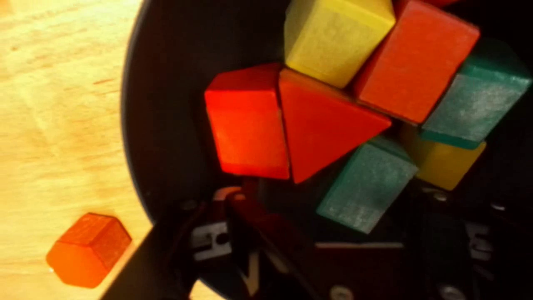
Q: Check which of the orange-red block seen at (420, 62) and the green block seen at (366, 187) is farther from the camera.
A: the green block
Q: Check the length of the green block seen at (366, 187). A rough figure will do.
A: 4 cm
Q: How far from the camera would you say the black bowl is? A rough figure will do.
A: 11 cm
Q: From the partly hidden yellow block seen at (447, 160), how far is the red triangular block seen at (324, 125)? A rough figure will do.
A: 6 cm
